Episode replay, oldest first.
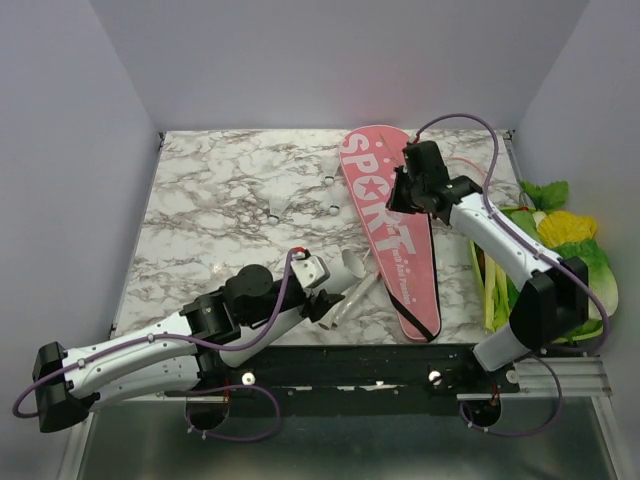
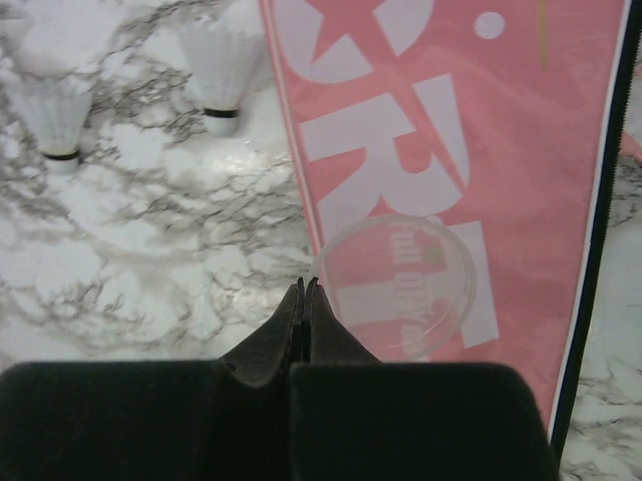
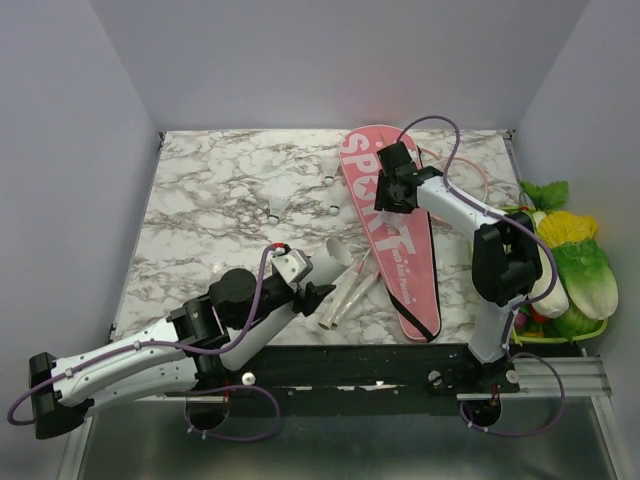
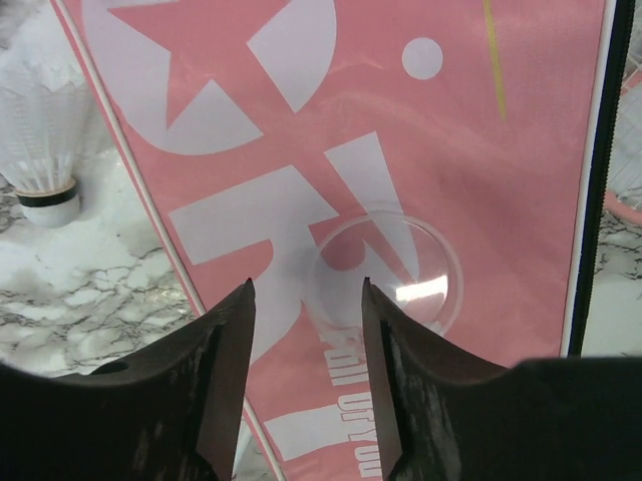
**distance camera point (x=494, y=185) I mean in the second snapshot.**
Approximately 23.3cm.

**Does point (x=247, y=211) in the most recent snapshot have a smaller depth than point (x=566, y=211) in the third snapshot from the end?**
Yep.

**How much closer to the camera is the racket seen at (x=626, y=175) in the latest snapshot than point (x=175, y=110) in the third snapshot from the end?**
14.0cm.

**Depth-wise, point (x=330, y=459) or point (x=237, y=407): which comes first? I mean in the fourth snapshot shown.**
Point (x=237, y=407).

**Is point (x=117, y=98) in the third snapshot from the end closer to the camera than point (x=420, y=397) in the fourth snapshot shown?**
Nope.

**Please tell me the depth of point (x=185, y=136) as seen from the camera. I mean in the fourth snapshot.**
Approximately 16.8cm.

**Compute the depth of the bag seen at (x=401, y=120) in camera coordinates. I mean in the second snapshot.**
Approximately 24.2cm.

